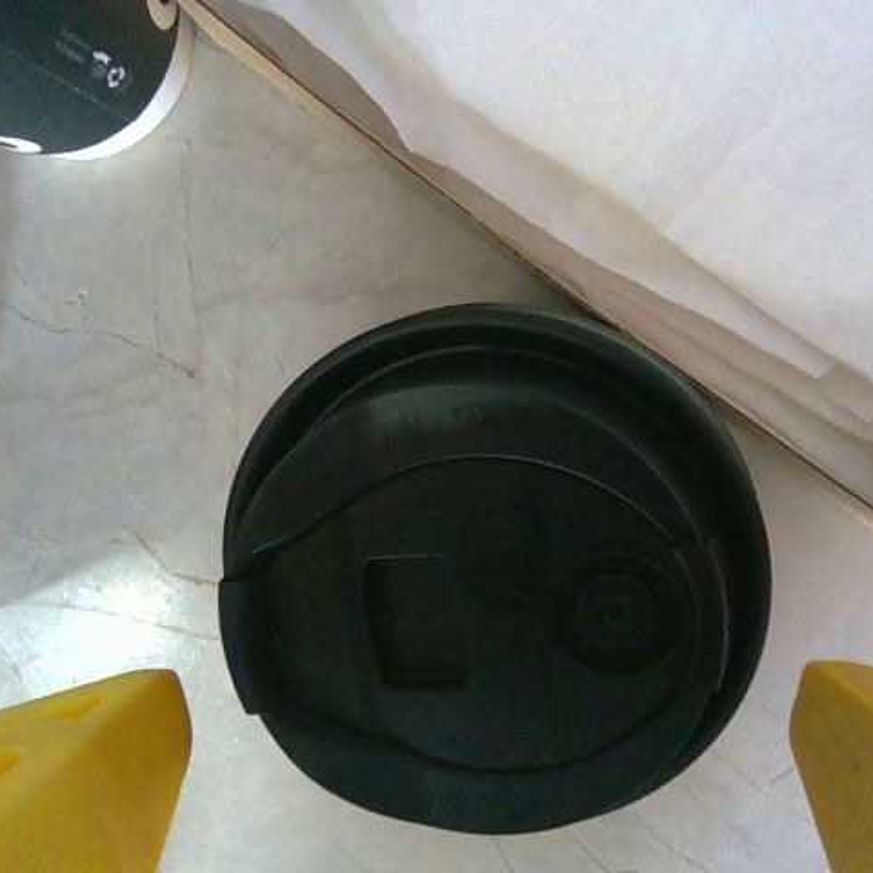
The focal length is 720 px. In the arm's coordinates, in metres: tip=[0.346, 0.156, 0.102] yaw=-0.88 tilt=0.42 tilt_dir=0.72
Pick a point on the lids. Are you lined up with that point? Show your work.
Lids: at (486, 773)
Where the gripper would land: (489, 677)
Gap right in the picture: about -0.001 m
Gap up in the picture: about -0.016 m
Picture right, in the arm's axes = (cos(yaw), sin(yaw)) = (cos(-0.88), sin(-0.88)) = (0.637, -0.771)
Picture up, in the arm's axes = (-sin(yaw), cos(yaw)) = (0.771, 0.637)
Move = gap right * picture right + gap up * picture up = -0.001 * (0.637, -0.771) + (-0.016) * (0.771, 0.637) = (-0.013, -0.009) m
Goal = tip + move = (0.346, 0.156) + (-0.013, -0.009) = (0.333, 0.147) m
Distance to move = sqrt((-0.013)^2 + (-0.009)^2) = 0.016 m
Lined up (within 0.02 m)? 0.016 < 0.02, so yes
